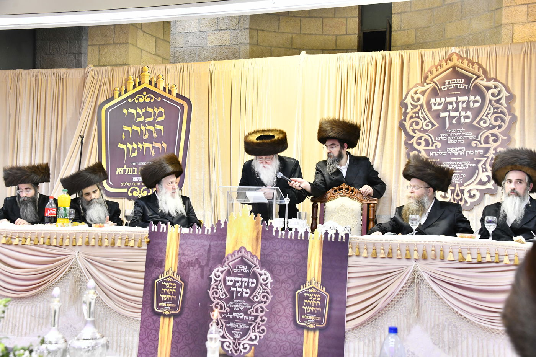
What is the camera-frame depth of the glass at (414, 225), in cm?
490.0
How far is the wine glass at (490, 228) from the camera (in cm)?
440.0
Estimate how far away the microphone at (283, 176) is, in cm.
540.0
